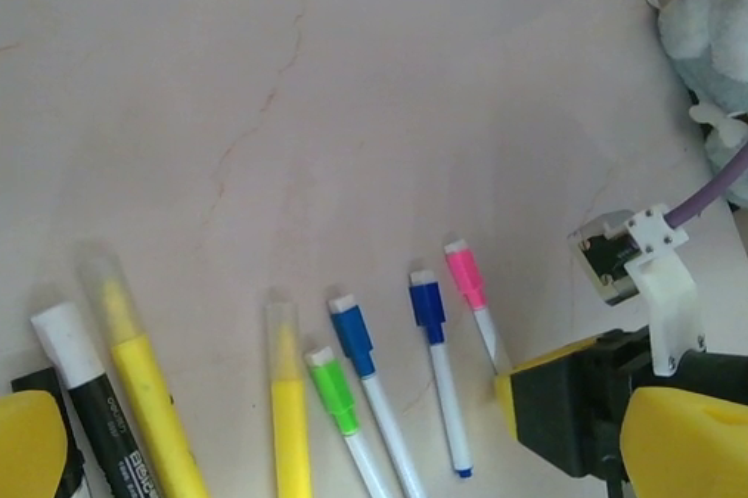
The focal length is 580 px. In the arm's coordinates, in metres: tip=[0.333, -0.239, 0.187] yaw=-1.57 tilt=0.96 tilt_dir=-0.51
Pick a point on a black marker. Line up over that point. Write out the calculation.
Black marker: pixel (104, 441)
Spot straight below the gripper: (106, 420)
Error right in the image ≈ 0.000 m
Error up in the image ≈ -0.008 m
Image right, in the arm's axes = (cos(yaw), sin(yaw)) = (cos(-1.57), sin(-1.57)) = (0.001, -1.000)
Image up, in the arm's axes = (-sin(yaw), cos(yaw)) = (1.000, 0.001)
Move = error right × image right + error up × image up = 0.000 × (0.001, -1.000) + (-0.008) × (1.000, 0.001) = (-0.008, 0.000) m
Goal = tip + move = (0.333, -0.239) + (-0.008, 0.000) = (0.325, -0.239) m
Distance to move = √((-0.008)² + 0.000²) = 0.008 m
Lined up already (within 0.02 m)? 0.008 < 0.02, so yes
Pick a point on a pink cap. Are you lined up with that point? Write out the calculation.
Pink cap: pixel (463, 274)
Spot straight below the gripper: (106, 420)
Error right in the image ≈ 0.197 m
Error up in the image ≈ 0.079 m
Image right, in the arm's axes = (cos(yaw), sin(yaw)) = (cos(-1.57), sin(-1.57)) = (0.001, -1.000)
Image up, in the arm's axes = (-sin(yaw), cos(yaw)) = (1.000, 0.001)
Move = error right × image right + error up × image up = 0.197 × (0.001, -1.000) + 0.079 × (1.000, 0.001) = (0.079, -0.197) m
Goal = tip + move = (0.333, -0.239) + (0.079, -0.197) = (0.412, -0.436) m
Distance to move = √(0.079² + (-0.197)²) = 0.212 m
Lined up (within 0.02 m)? 0.212 ≥ 0.02, so no
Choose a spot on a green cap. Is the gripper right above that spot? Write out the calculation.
Green cap: pixel (334, 389)
Spot straight below the gripper: (106, 420)
Error right in the image ≈ 0.103 m
Error up in the image ≈ 0.012 m
Image right, in the arm's axes = (cos(yaw), sin(yaw)) = (cos(-1.57), sin(-1.57)) = (0.001, -1.000)
Image up, in the arm's axes = (-sin(yaw), cos(yaw)) = (1.000, 0.001)
Move = error right × image right + error up × image up = 0.103 × (0.001, -1.000) + 0.012 × (1.000, 0.001) = (0.012, -0.103) m
Goal = tip + move = (0.333, -0.239) + (0.012, -0.103) = (0.345, -0.342) m
Distance to move = √(0.012² + (-0.103)²) = 0.104 m
Lined up (within 0.02 m)? 0.104 ≥ 0.02, so no
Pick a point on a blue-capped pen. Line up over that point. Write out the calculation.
Blue-capped pen: pixel (430, 304)
Spot straight below the gripper: (106, 420)
Error right in the image ≈ 0.166 m
Error up in the image ≈ 0.058 m
Image right, in the arm's axes = (cos(yaw), sin(yaw)) = (cos(-1.57), sin(-1.57)) = (0.001, -1.000)
Image up, in the arm's axes = (-sin(yaw), cos(yaw)) = (1.000, 0.001)
Move = error right × image right + error up × image up = 0.166 × (0.001, -1.000) + 0.058 × (1.000, 0.001) = (0.058, -0.166) m
Goal = tip + move = (0.333, -0.239) + (0.058, -0.166) = (0.391, -0.405) m
Distance to move = √(0.058² + (-0.166)²) = 0.176 m
Lined up already (within 0.02 m)? 0.176 ≥ 0.02, so no
